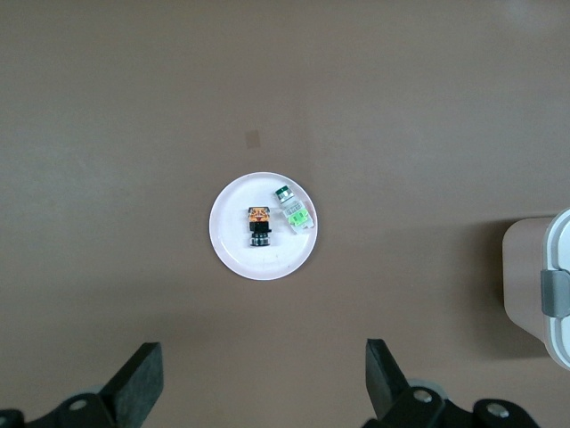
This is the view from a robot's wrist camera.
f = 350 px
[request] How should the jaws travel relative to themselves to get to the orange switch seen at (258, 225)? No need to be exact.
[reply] 0.04 m left, 0.01 m up, 0.42 m forward
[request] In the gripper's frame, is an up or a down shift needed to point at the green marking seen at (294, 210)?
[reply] up
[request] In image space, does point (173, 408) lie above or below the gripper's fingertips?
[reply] below
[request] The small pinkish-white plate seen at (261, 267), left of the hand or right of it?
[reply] left
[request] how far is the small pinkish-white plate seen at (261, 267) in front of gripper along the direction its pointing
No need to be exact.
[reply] about 0.44 m
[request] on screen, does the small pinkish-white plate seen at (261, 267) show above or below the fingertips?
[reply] above
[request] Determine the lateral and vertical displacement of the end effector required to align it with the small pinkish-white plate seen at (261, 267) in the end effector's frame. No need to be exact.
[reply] 0.04 m left, 0.06 m down
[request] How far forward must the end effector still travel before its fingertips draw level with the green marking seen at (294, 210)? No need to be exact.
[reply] about 0.42 m
